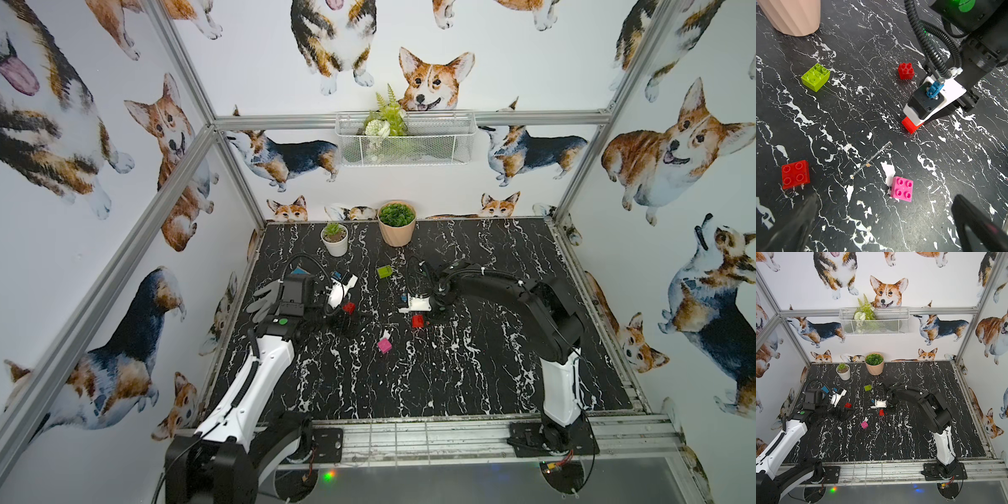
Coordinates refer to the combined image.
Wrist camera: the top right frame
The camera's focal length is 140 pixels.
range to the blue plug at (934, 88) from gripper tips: 15.6 cm
